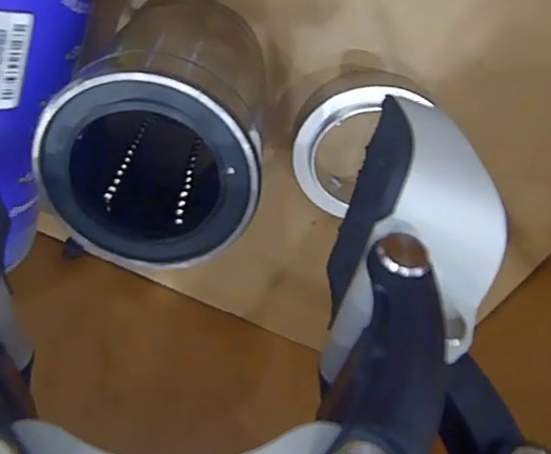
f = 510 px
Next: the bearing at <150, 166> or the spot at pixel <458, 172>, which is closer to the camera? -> the spot at pixel <458, 172>
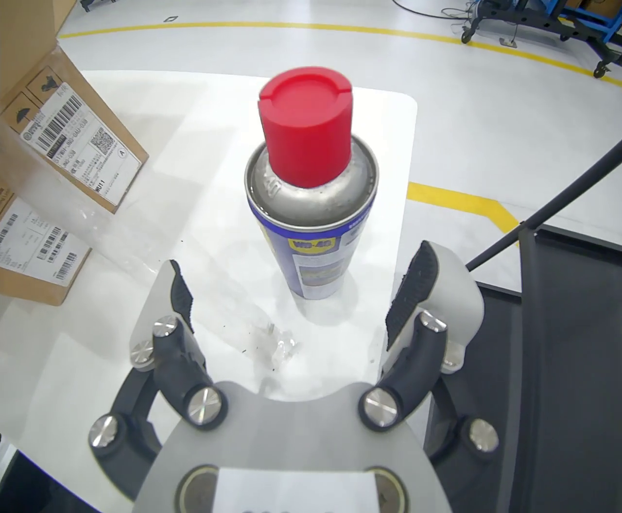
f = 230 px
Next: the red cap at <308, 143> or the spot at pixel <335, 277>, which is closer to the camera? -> the red cap at <308, 143>
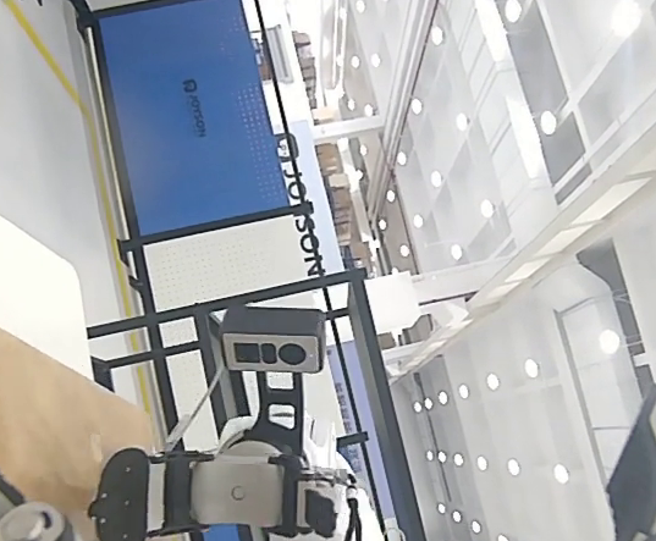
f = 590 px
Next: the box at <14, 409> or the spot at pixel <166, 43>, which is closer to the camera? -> the box at <14, 409>
